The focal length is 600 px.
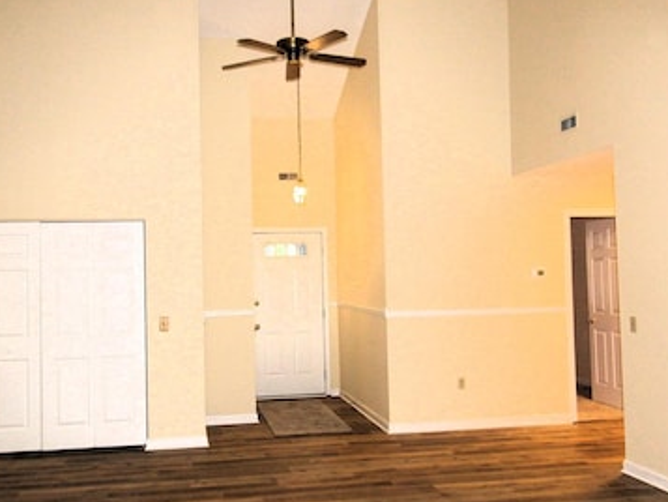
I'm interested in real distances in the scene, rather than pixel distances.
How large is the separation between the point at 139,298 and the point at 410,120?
10.3 feet

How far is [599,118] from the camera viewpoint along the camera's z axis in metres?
4.98

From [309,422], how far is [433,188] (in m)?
2.74

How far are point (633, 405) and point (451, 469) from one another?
4.68 feet

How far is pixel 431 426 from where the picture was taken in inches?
234

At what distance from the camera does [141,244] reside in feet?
17.5

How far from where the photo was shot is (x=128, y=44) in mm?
5366

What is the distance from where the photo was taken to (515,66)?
6184 mm

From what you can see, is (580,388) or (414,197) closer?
(414,197)

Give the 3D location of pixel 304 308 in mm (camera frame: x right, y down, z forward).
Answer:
(-415, 754, 7911)

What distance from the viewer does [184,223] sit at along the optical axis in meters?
5.41

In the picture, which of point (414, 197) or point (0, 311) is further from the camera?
point (414, 197)

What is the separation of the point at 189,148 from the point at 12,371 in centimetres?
253

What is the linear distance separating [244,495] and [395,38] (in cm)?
444

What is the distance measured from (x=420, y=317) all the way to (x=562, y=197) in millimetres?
1942

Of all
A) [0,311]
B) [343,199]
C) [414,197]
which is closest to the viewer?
[0,311]

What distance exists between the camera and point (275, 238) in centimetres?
787

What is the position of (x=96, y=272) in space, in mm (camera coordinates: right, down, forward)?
(-2149, 194, 5236)

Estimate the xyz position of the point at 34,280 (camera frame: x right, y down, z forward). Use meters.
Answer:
(-2.66, 0.26, 5.10)

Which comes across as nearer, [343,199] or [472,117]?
[472,117]

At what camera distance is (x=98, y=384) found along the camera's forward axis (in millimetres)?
5185

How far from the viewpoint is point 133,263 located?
209 inches

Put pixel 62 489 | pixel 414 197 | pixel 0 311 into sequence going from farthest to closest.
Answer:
pixel 414 197
pixel 0 311
pixel 62 489
